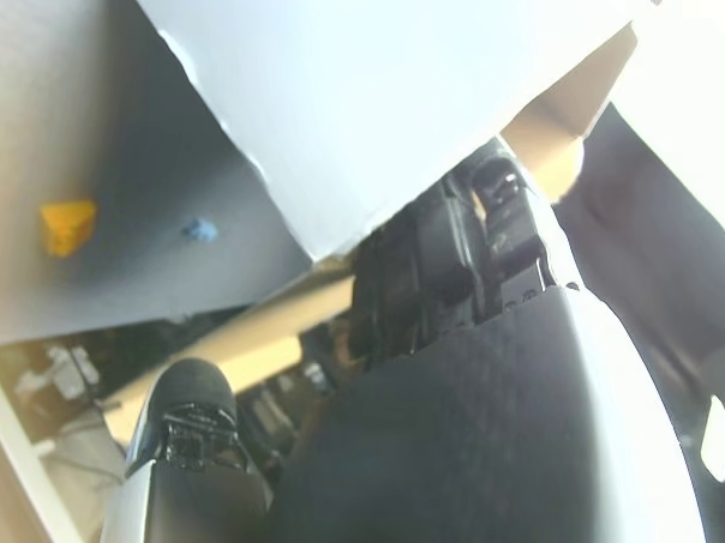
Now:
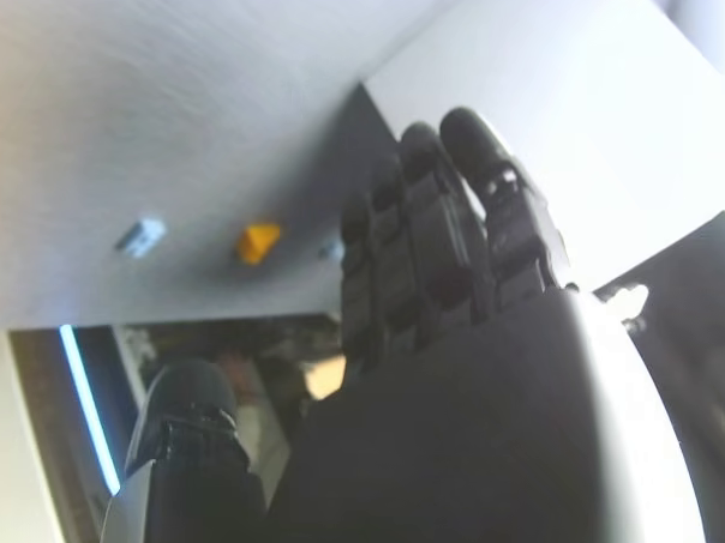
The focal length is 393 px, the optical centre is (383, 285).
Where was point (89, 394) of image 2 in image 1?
out of view
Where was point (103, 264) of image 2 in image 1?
out of view
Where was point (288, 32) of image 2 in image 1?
out of view
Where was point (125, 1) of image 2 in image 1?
out of view
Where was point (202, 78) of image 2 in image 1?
out of view
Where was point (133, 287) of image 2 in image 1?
out of view
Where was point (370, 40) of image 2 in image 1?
out of view
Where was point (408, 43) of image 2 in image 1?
out of view
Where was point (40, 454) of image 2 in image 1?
out of view
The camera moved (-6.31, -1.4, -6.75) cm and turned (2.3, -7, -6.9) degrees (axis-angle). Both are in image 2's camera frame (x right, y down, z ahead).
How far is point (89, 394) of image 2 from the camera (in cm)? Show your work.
In image 1: out of view, so can't triangulate
Depth by eye: about 54.0 cm
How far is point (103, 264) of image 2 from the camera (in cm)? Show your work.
In image 1: out of view, so can't triangulate
Depth by eye: about 29.8 cm
